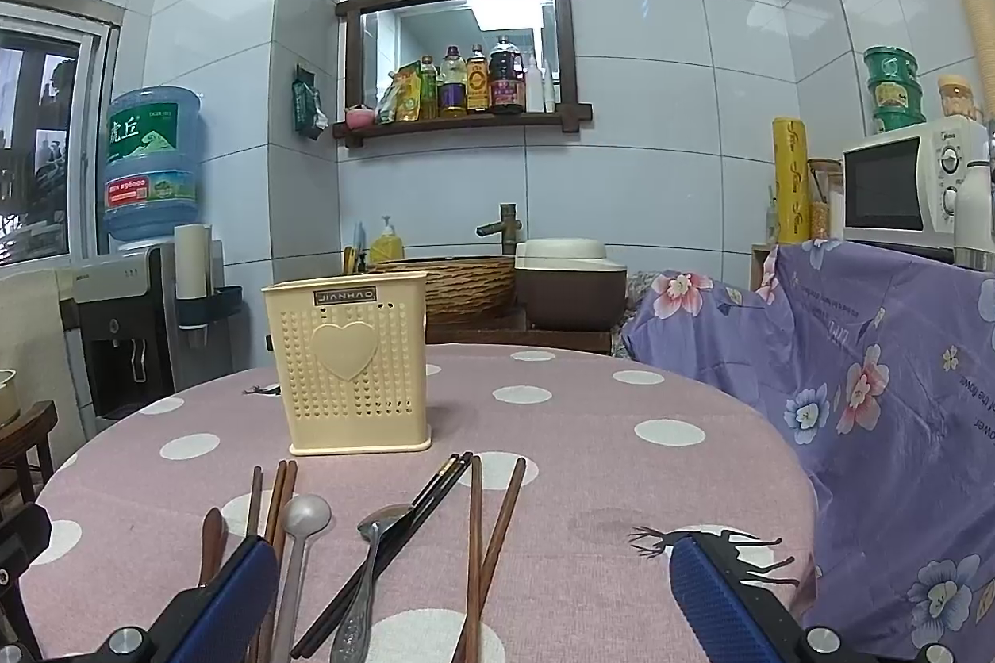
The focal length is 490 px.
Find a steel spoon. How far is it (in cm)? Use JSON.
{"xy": [350, 647], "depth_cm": 20.6}
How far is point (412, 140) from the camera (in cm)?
133.0
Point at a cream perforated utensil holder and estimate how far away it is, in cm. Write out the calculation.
Position in the image: (350, 350)
Endpoints: (276, 367), (425, 361)
Span in pixels = sqrt((425 - 276)^2 + (367 - 361)^2) = 149 px
Actual span: about 13.1 cm
Distance = focal length * actual span / span in pixels = 490 * 13.1 / 149 = 43.1 cm
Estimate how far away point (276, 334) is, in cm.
39.3
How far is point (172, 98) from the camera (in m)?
0.834
